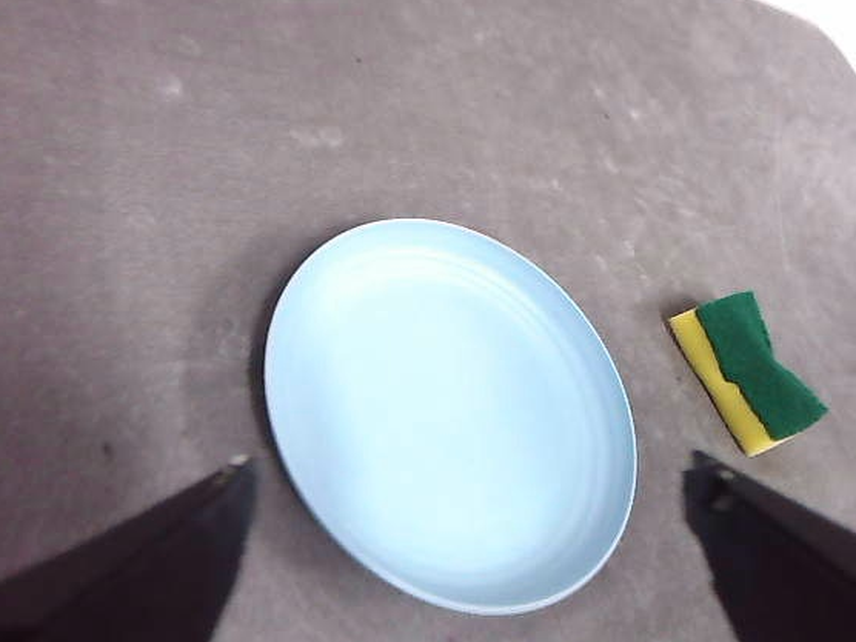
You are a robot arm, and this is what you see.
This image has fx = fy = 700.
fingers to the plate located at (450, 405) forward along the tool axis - 8.1in
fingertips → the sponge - 14.3in
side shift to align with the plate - left by 0.5in
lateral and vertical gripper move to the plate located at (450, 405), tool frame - left by 0.5in, down by 3.4in
